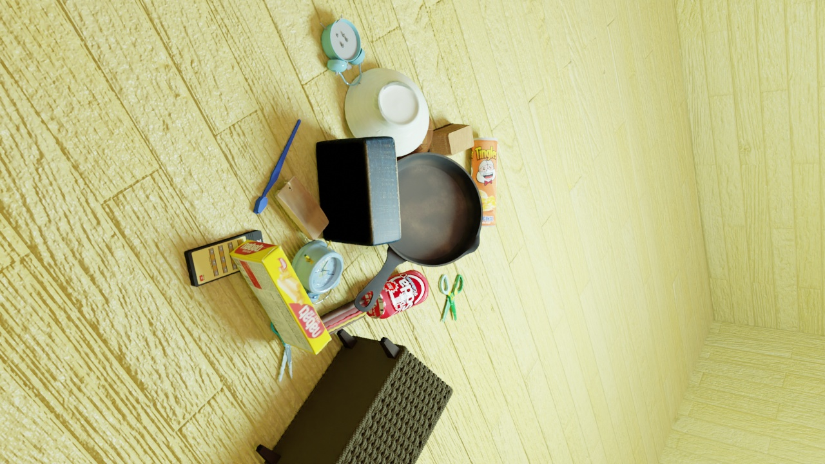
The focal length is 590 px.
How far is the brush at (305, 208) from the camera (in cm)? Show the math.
Edge pixels: (281, 188), (321, 236)
True size across the line of sight: about 11.0 cm
Size in the image = sqrt((321 - 281)^2 + (236 - 188)^2) = 62 px
Distance = focal length * true size / size in the image = 590 * 11.0 / 62 = 104.7 cm
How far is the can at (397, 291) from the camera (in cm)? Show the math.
Edge pixels: (366, 312), (428, 284)
True size across the line of sight: about 13.9 cm
Size in the image = sqrt((428 - 366)^2 + (312 - 284)^2) = 68 px
Distance = focal length * true size / size in the image = 590 * 13.9 / 68 = 120.6 cm
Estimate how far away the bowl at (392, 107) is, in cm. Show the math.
Edge pixels: (396, 70), (396, 157)
True size across the line of sight: about 16.4 cm
Size in the image = 157 - 70 = 87 px
Distance = focal length * true size / size in the image = 590 * 16.4 / 87 = 111.2 cm
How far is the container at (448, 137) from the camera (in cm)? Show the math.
Edge pixels: (431, 139), (473, 139)
True size across the line of sight: about 9.5 cm
Size in the image = 473 - 431 = 42 px
Distance = focal length * true size / size in the image = 590 * 9.5 / 42 = 133.5 cm
